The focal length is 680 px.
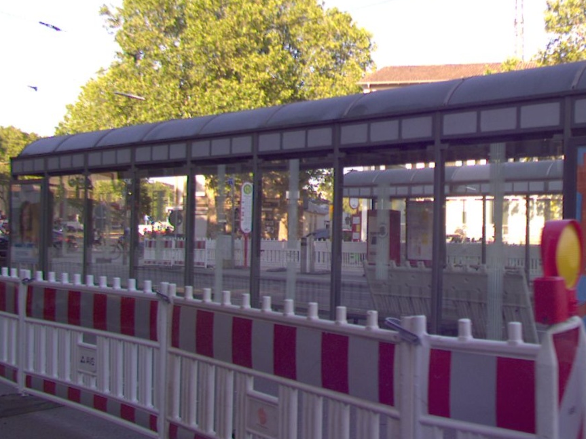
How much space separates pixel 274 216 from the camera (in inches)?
2773

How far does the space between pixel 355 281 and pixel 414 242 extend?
6.80ft

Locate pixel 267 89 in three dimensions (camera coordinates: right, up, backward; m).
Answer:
(-1.86, 10.31, -56.71)

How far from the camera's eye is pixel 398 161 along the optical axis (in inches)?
353

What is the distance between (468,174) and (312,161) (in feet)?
24.0

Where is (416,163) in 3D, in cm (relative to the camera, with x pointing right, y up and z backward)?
(160, 70, -866)

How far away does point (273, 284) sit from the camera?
20.3 meters

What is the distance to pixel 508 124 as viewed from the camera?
19.2 feet

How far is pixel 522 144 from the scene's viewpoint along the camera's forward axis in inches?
293

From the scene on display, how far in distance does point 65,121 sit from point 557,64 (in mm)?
82083

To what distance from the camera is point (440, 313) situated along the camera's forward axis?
22.9 ft

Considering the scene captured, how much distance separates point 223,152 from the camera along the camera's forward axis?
29.4ft

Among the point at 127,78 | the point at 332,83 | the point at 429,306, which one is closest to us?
the point at 429,306

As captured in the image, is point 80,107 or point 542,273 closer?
point 542,273

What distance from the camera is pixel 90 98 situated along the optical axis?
7932 centimetres

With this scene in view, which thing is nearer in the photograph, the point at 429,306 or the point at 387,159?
the point at 429,306

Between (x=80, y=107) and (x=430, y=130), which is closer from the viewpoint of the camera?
(x=430, y=130)

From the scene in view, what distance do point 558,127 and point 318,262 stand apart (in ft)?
56.5

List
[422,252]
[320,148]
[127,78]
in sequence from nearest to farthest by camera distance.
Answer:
[320,148] → [422,252] → [127,78]

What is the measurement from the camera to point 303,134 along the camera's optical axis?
7832 mm

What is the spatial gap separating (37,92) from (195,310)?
48.4 feet

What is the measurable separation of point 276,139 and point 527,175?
877 centimetres

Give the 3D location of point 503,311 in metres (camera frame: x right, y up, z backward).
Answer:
(1.91, -0.82, -5.94)
